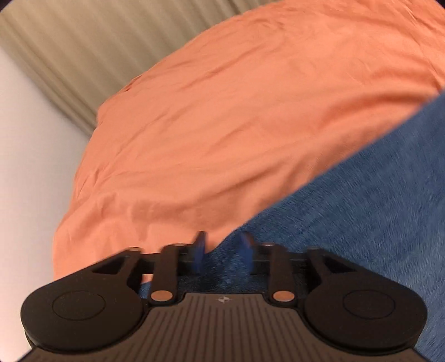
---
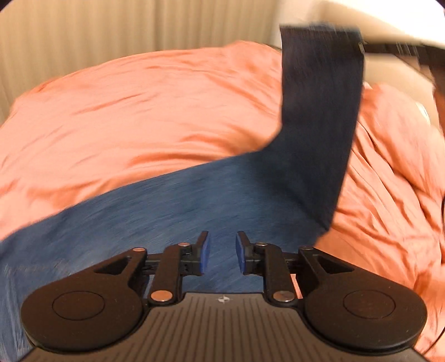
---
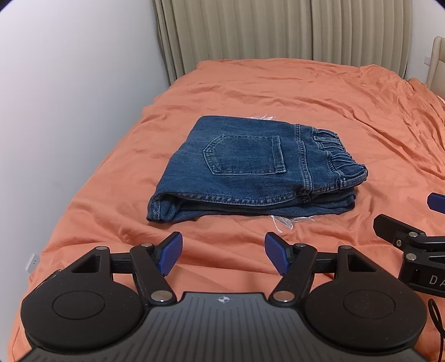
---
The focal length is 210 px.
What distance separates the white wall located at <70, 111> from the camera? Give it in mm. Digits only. 722
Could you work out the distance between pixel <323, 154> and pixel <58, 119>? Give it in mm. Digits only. 981
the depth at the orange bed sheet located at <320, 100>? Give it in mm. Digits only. 602
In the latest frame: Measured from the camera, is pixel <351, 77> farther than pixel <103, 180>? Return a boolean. true
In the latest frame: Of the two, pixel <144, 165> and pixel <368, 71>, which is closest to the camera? pixel <144, 165>
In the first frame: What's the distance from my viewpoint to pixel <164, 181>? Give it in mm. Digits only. 253
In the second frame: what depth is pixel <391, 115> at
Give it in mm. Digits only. 525
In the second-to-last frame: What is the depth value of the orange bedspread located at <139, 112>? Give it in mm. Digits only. 502
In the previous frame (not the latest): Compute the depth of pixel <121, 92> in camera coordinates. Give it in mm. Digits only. 575
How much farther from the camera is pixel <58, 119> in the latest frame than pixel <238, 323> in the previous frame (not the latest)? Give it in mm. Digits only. 606
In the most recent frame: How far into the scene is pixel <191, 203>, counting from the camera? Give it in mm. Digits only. 265
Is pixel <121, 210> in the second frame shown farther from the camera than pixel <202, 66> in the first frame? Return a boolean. false
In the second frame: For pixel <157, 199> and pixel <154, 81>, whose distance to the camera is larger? pixel <154, 81>
